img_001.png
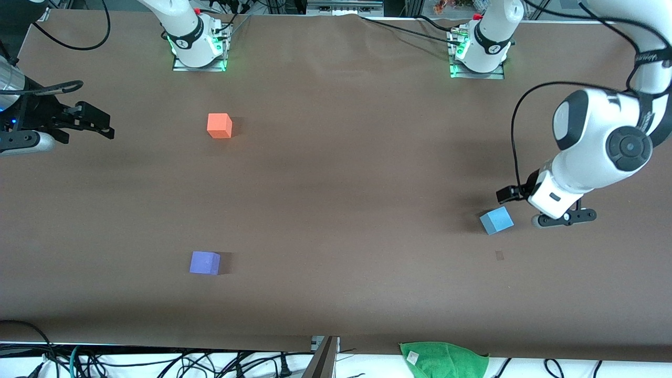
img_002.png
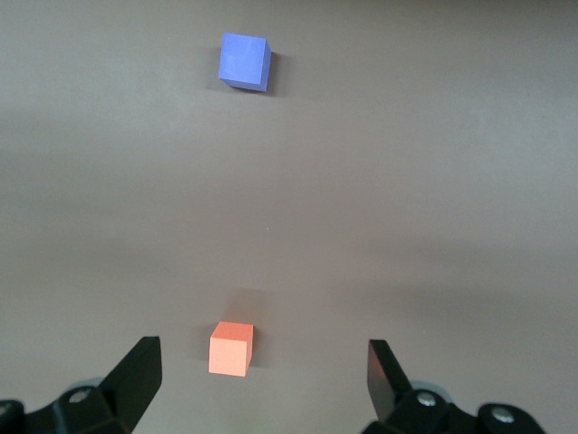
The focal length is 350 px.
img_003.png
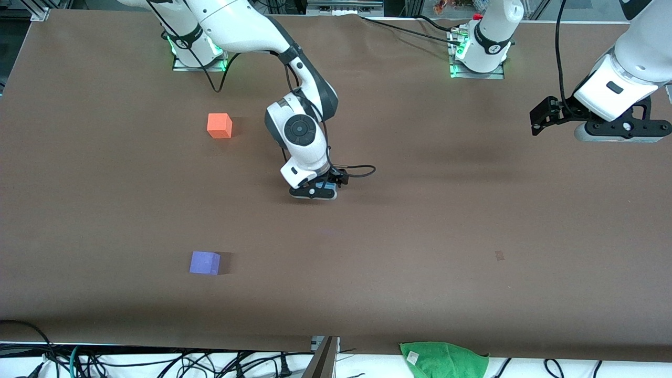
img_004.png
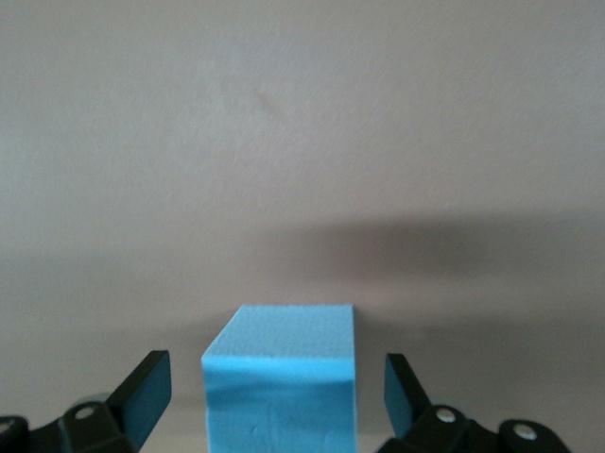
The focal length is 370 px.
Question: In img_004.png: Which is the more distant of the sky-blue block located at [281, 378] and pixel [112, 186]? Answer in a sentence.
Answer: That's pixel [112, 186].

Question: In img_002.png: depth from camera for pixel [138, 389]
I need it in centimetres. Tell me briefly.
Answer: 12.8 centimeters from the camera.

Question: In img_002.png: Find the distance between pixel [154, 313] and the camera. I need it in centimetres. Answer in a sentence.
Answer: Pixel [154, 313] sits about 62.8 centimeters away.

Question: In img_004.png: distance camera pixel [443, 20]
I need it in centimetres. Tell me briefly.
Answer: Estimated at 16.8 centimeters.

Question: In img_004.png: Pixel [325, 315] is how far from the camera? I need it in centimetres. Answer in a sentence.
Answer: I'd estimate 17.9 centimeters.

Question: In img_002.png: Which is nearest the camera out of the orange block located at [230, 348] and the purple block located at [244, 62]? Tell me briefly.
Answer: The purple block, by the look of it.

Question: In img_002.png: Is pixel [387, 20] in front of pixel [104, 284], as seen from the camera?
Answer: Yep.

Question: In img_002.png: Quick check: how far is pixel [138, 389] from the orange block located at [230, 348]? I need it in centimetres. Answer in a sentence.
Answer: They're about 46.4 centimeters apart.

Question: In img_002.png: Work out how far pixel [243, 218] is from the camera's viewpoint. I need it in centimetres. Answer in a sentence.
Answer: Its depth is about 58.5 centimeters.

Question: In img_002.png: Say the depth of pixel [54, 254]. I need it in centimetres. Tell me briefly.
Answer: 61.9 centimeters, roughly.

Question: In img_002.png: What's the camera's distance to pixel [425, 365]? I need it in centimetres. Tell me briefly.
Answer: About 61.1 centimeters.

